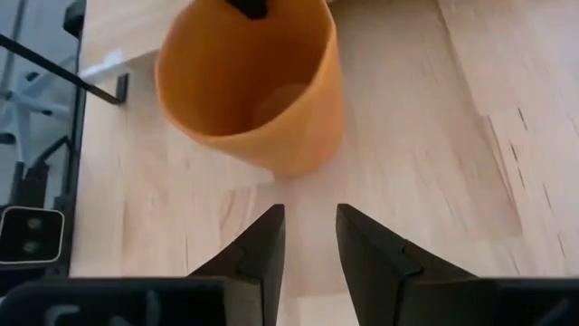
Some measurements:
Hey, is the orange mug @ (248, 75) within 0.04 metres of your fingertips right now?
1: No 2: Yes
1
